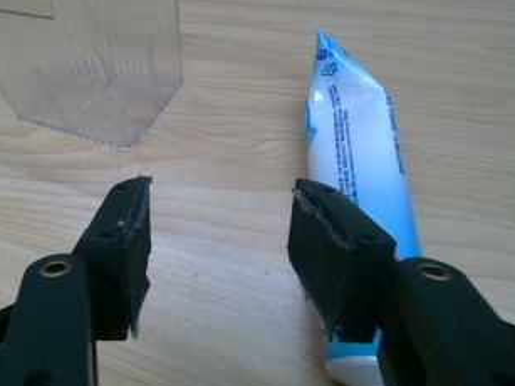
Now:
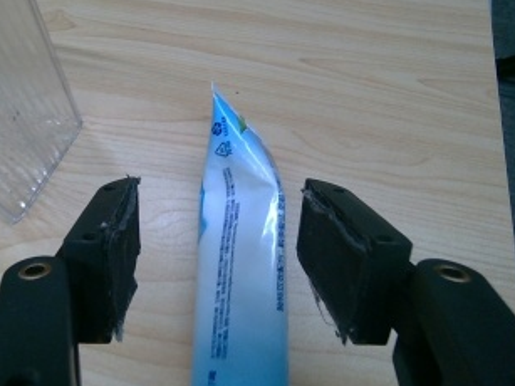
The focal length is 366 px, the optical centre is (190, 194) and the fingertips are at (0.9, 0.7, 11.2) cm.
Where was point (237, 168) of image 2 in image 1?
[343, 82]
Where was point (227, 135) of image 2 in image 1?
[332, 57]
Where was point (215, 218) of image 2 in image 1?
[325, 124]
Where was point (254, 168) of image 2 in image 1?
[359, 81]
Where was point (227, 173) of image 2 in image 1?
[332, 90]
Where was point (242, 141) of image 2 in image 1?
[346, 63]
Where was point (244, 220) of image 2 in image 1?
[355, 118]
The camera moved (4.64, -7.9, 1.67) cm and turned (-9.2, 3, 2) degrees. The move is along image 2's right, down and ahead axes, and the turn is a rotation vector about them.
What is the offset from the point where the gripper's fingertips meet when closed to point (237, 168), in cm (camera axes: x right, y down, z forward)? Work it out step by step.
Same point in image 1: (343, 82)
Lens distortion: small
With the camera's turn undone = (343, 82) rotated by (9.2, -3, -2) degrees = (325, 12)
Parallax in y = 12 - 168 = -156 px
Pixels from centre = 12 - 194 = -182 px
Depth = (focal length · move down - pixels from centre · move ahead) / parallax = (366 · (-7.9) - (-182) · 1.67) / (-156) = (-2891.4 - (-303.94)) / (-156) = -2587.46 / (-156) = 16.6 cm
Right of the camera = (x - centre x) · depth / focal length = (237 - 190) · 16.6 / 366 = 2.1 cm
Down from the camera = (y - centre y) · depth / focal length = (168 - 194) · 16.6 / 366 = -1.2 cm
From the fingertips = (right, down, depth) - fingertips = (2.1, -1.2, 16.6) - (0.9, 0.7, 11.2) = (1.2, -1.9, 5.4) cm
If I closed now, would that point be between the fingertips? no
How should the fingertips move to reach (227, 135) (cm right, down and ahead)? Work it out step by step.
Same point in image 1: (332, 57)
Lens distortion: small
With the camera's turn undone = (332, 57) rotated by (9.2, -3, -2) degrees = (314, -16)
Parallax in y = -16 - 135 = -151 px
Pixels from centre = -16 - 194 = -210 px
Depth = (focal length · move down - pixels from centre · move ahead) / parallax = (366 · (-7.9) - (-210) · 1.67) / (-151) = (-2891.4 - (-350.7)) / (-151) = -2540.7 / (-151) = 16.8 cm
Right of the camera = (x - centre x) · depth / focal length = (227 - 190) · 16.8 / 366 = 1.7 cm
Down from the camera = (y - centre y) · depth / focal length = (135 - 194) · 16.8 / 366 = -2.7 cm
From the fingertips = (right, down, depth) - fingertips = (1.7, -2.7, 16.8) - (0.9, 0.7, 11.2) = (0.8, -3.4, 5.6) cm
If I closed now, would that point be between the fingertips? no
